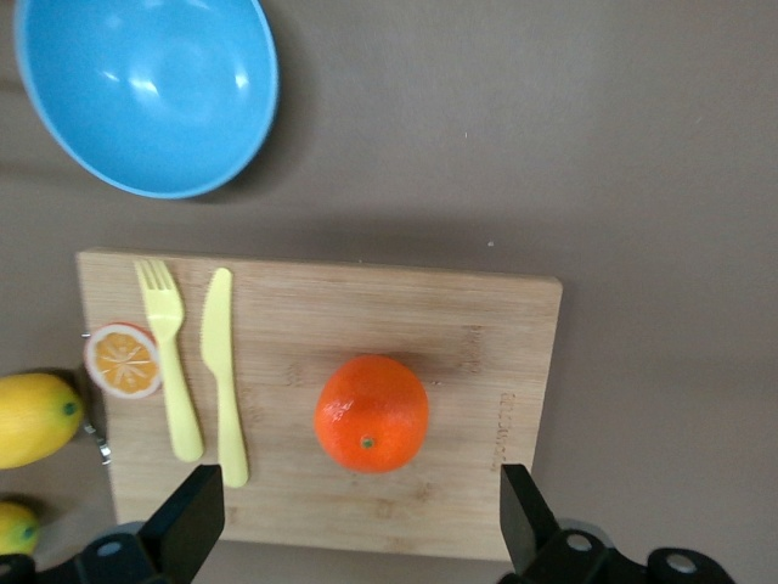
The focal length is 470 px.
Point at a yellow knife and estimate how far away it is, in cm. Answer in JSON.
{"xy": [225, 376], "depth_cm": 33.8}
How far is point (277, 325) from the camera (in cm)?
32.8
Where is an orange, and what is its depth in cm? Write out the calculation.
Pixel: (371, 413)
Edge pixels: (347, 467), (399, 362)
Size in pixels = √((399 − 347)² + (467 − 362)²) = 117 px
True size ≈ 7.3 cm
Distance = focal length × true size / size in pixels = 470 × 7.3 / 117 = 29.3 cm
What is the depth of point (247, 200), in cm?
31.5
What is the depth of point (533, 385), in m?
0.335
